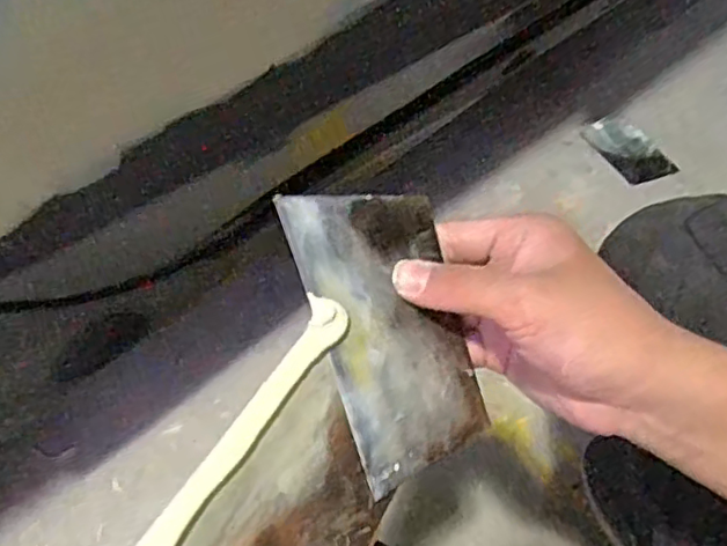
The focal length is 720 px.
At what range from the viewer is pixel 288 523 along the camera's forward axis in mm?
273

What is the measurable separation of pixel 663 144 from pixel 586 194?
0.539 ft

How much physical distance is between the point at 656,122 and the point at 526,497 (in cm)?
55.1

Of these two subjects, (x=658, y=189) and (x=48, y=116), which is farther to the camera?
(x=658, y=189)

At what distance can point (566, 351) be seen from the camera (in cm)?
29.5

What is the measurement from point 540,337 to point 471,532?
20.65 inches

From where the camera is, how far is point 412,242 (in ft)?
1.10

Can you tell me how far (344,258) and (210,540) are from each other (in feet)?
0.42

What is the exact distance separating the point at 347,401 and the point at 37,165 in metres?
0.30

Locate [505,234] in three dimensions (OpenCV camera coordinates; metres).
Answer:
(0.066, -0.018, 0.332)

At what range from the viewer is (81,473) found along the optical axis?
2.599 feet

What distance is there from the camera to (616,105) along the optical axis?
3.240 ft

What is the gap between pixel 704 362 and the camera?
0.988ft

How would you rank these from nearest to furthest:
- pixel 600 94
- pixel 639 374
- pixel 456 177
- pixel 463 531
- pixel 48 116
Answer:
pixel 639 374 → pixel 48 116 → pixel 463 531 → pixel 456 177 → pixel 600 94

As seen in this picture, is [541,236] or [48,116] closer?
[541,236]

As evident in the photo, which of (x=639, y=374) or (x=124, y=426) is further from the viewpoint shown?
(x=124, y=426)

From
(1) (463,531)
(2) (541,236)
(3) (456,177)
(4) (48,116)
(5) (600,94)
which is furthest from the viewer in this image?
(5) (600,94)

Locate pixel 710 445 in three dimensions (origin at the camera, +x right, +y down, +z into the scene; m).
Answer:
(0.145, 0.073, 0.300)

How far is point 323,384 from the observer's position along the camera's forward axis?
0.986 feet

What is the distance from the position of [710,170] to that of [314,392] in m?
0.86

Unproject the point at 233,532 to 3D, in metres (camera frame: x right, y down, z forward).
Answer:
(-0.046, 0.092, 0.253)

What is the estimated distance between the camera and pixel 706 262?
42.6 centimetres

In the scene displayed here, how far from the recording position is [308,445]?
0.29m
